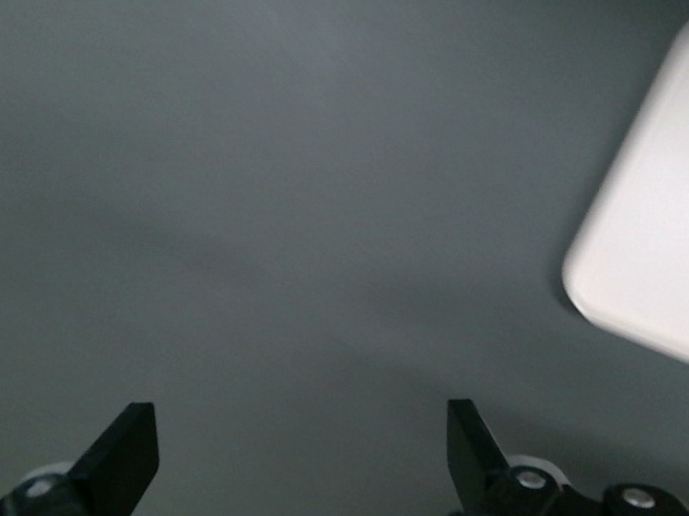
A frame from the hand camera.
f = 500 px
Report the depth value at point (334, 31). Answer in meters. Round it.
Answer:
0.36 m, roughly.
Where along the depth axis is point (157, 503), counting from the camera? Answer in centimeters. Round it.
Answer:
Roughly 47 cm from the viewpoint.
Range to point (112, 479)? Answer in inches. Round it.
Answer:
Approximately 5 in.
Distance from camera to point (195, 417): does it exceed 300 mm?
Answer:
yes
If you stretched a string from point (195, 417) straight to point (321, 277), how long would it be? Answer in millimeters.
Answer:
Approximately 176 mm.
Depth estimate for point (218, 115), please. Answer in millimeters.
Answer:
That's 381 mm.
